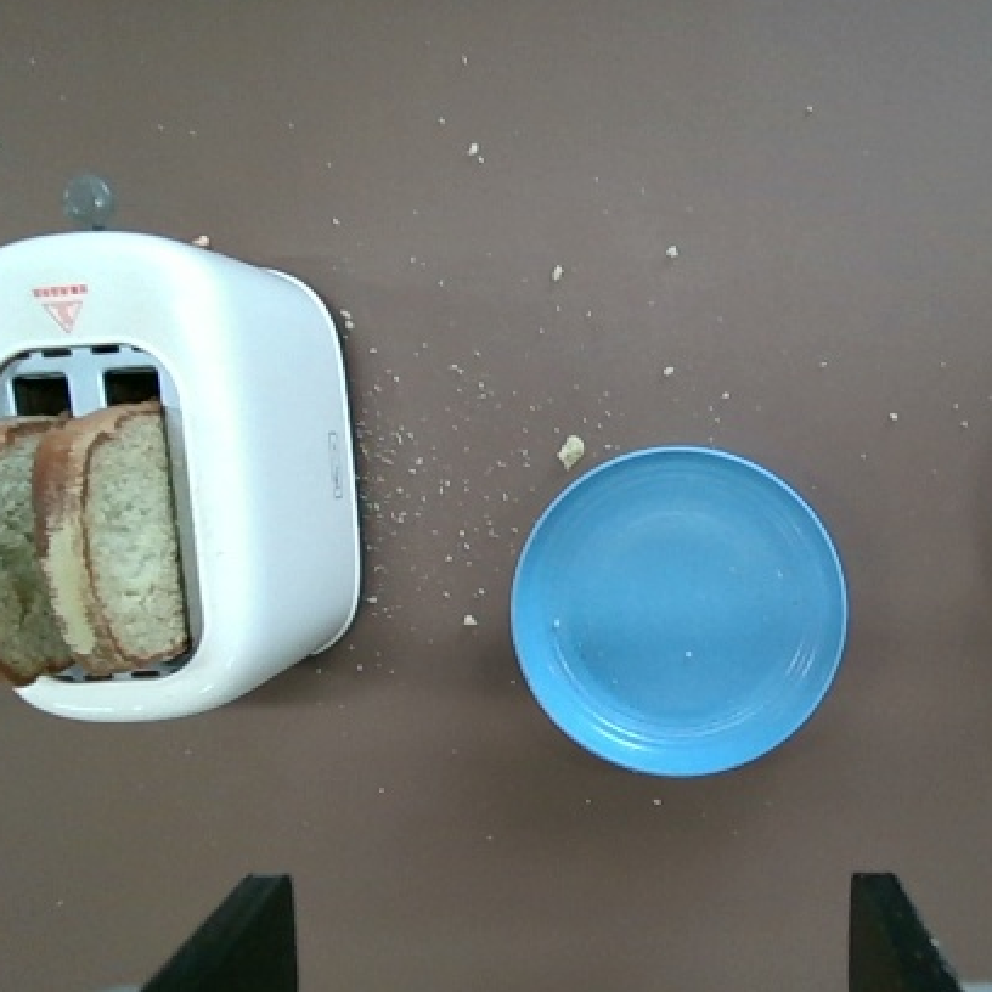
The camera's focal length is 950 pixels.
Query: To centre the blue plate at pixel (679, 582) by trimming the frame, which side should I trim, left or right?
Result: left
Query: For 'the gripper does not have the white toaster on its ___ side' to be accurate in the camera view, which word goes in the blank, right or left?
Result: right
Query: To slide the white toaster away from the centre of the photo, which side of it should I push, right or left?
Result: right
Query: Of left or right, which half of the picture contains the blue plate at pixel (679, 582)?
Result: right
